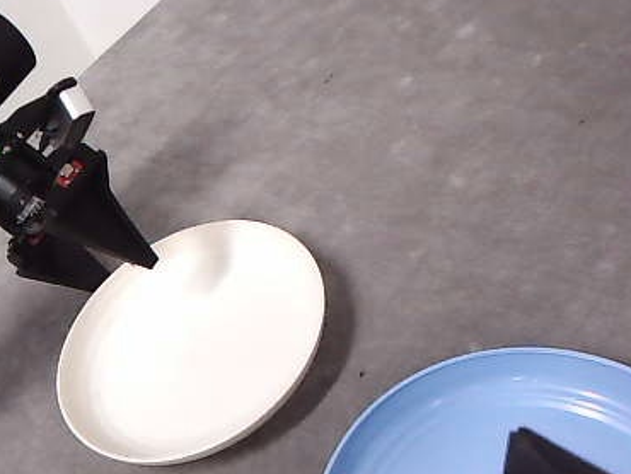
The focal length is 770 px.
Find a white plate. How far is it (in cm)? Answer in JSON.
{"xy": [185, 350], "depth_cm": 53.4}
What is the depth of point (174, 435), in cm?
48.5
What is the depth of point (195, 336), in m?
0.538
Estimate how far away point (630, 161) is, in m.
0.486
